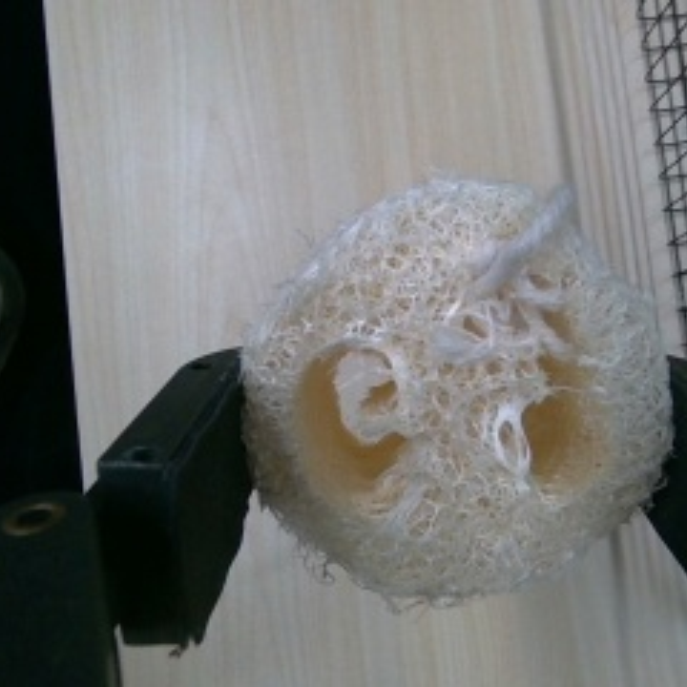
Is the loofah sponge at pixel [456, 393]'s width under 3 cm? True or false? False.
